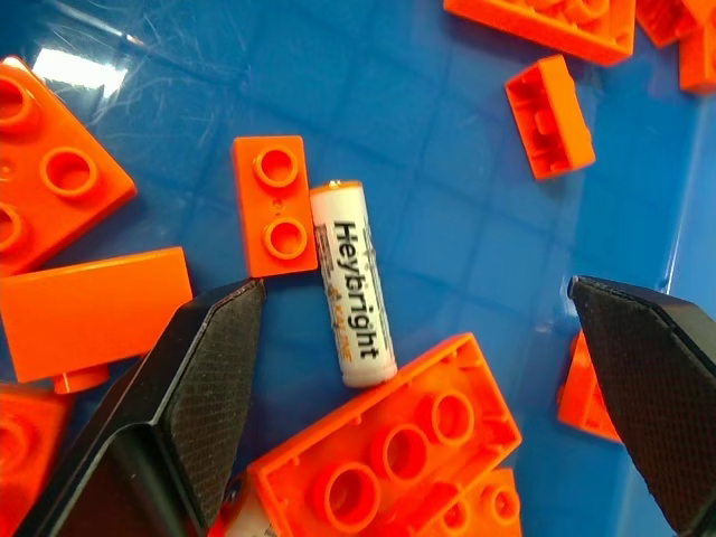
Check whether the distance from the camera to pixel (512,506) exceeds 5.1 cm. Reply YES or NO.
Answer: YES
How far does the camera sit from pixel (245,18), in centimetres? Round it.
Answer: It's about 11 cm away.
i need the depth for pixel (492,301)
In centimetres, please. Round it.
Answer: Roughly 14 cm from the viewpoint.
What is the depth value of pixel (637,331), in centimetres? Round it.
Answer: 8 cm or so.
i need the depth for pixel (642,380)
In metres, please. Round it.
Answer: The camera is 0.07 m from pixel (642,380).
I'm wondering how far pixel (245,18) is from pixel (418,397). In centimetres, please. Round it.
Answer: I'd say 11 cm.
